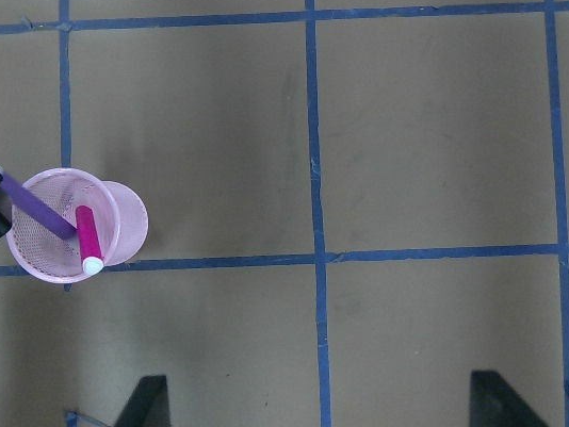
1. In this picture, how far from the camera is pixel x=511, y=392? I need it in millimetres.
130 millimetres.
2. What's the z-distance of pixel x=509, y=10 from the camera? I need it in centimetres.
48.9 centimetres.
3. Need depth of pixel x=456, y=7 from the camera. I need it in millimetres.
489 millimetres.
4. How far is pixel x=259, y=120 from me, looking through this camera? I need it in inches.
19.1 inches.
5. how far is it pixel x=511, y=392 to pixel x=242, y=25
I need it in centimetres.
43.8 centimetres.
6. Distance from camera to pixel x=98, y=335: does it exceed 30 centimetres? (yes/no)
Yes.
